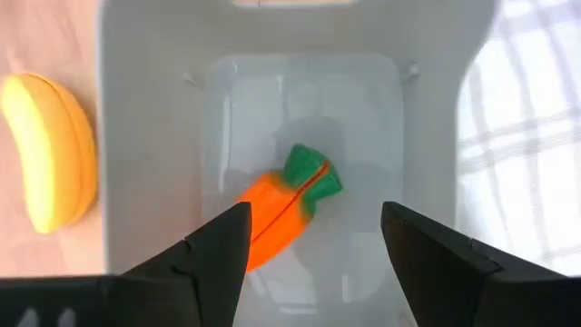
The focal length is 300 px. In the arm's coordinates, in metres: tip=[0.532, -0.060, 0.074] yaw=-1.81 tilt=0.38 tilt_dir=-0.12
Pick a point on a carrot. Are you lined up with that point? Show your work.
Carrot: at (290, 208)
Spot straight below the gripper: (317, 206)
Offset right in the image ≈ -0.013 m
Offset up in the image ≈ 0.000 m
Image right, in the arm's axes = (cos(yaw), sin(yaw)) = (cos(-1.81), sin(-1.81)) = (-0.237, -0.972)
Image up, in the arm's axes = (-sin(yaw), cos(yaw)) = (0.972, -0.237)
Move = offset right × image right + offset up × image up = -0.013 × (-0.237, -0.972) + 0.000 × (0.972, -0.237) = (0.003, 0.013) m
Goal = tip + move = (0.532, -0.060) + (0.003, 0.013) = (0.535, -0.047) m
Distance to move = √(0.003² + 0.013²) = 0.013 m
Lined up (within 0.02 m)? 0.013 < 0.02, so yes
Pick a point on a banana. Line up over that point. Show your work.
Banana: at (50, 149)
Spot straight below the gripper: (317, 206)
Offset right in the image ≈ -0.143 m
Offset up in the image ≈ 0.031 m
Image right, in the arm's axes = (cos(yaw), sin(yaw)) = (cos(-1.81), sin(-1.81)) = (-0.237, -0.972)
Image up, in the arm's axes = (-sin(yaw), cos(yaw)) = (0.972, -0.237)
Move = offset right × image right + offset up × image up = -0.143 × (-0.237, -0.972) + 0.031 × (0.972, -0.237) = (0.064, 0.132) m
Goal = tip + move = (0.532, -0.060) + (0.064, 0.132) = (0.596, 0.072) m
Distance to move = √(0.064² + 0.132²) = 0.147 m
Lined up before the move (within 0.02 m)? 0.147 ≥ 0.02, so no
